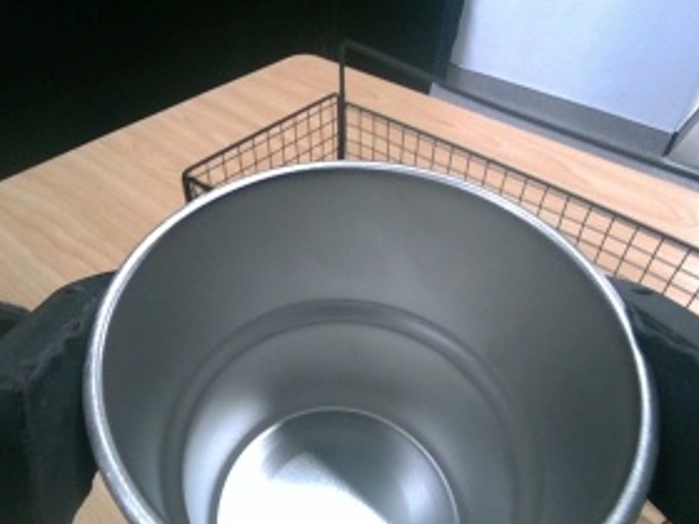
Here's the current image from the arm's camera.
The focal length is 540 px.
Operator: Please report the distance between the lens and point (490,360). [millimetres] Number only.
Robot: 102
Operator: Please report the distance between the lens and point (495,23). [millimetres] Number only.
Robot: 1949
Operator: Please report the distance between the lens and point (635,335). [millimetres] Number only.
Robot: 79
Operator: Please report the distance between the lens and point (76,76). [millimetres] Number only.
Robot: 1129
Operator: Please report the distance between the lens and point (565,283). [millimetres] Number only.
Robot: 89
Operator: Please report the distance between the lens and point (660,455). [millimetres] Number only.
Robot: 77
